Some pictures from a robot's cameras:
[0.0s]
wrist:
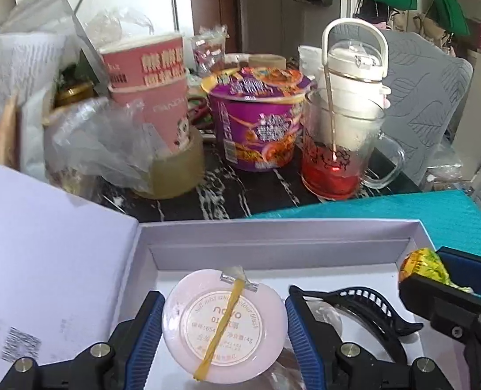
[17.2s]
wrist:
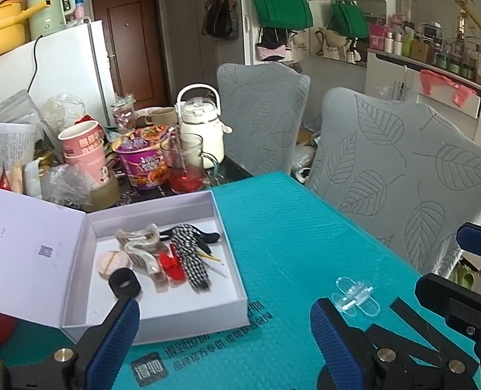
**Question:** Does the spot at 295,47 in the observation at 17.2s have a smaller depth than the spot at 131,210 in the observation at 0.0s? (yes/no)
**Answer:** No.

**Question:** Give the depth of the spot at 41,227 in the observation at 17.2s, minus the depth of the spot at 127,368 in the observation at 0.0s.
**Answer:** 25.7 cm.

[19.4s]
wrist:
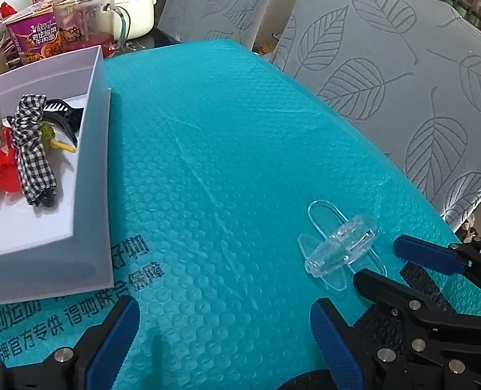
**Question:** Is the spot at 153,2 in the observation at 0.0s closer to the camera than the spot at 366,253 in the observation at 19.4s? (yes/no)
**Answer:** No.

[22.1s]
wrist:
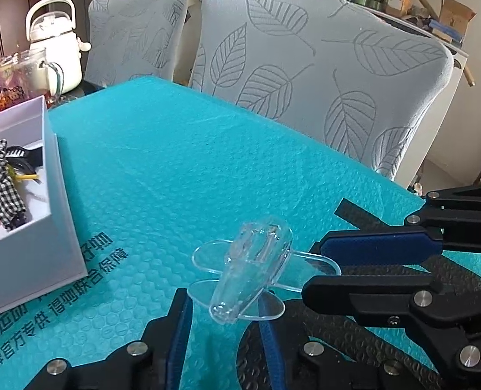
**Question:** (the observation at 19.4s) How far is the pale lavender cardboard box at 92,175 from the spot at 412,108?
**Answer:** 38.4 cm.

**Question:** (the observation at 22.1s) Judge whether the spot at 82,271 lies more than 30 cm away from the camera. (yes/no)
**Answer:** No.

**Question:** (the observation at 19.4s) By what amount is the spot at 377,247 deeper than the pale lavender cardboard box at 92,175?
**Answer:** 4.2 cm.

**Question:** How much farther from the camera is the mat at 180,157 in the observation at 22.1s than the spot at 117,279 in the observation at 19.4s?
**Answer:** 11.3 cm.

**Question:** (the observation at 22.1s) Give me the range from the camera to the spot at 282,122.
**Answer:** 43.2 cm.

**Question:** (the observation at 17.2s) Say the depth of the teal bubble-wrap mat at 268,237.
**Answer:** 43.2 cm.

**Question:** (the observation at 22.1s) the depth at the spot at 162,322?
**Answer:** 8.6 cm.

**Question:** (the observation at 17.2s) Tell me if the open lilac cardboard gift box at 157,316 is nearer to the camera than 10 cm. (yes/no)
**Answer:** No.

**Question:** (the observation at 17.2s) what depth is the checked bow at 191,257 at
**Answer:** 34.8 cm.

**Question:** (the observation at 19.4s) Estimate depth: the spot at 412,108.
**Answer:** 31.2 cm.

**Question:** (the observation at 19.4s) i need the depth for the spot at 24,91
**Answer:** 20.4 cm.

